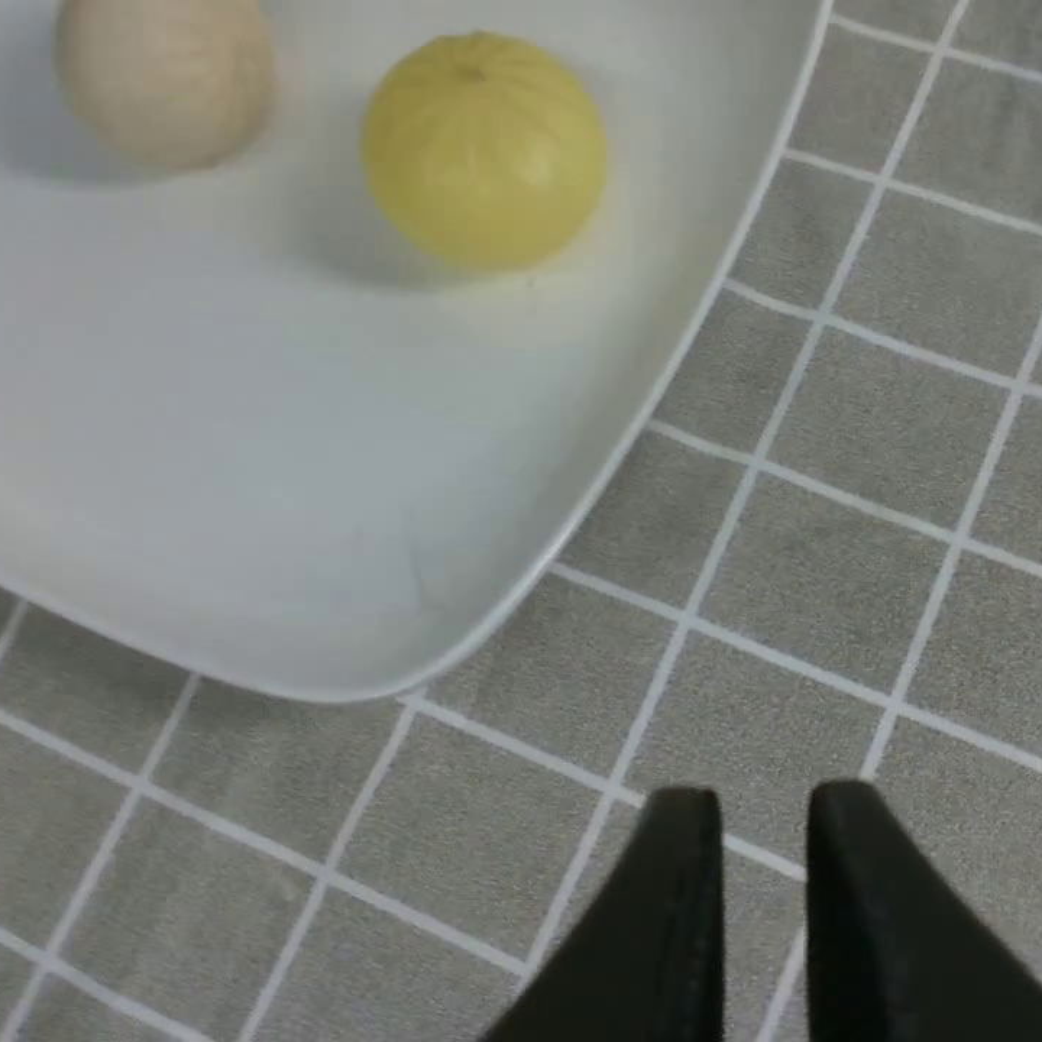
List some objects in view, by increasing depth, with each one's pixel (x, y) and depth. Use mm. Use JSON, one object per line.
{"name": "yellow potato piece", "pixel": [485, 151], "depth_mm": 284}
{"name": "beige round potato", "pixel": [167, 84], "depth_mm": 316}

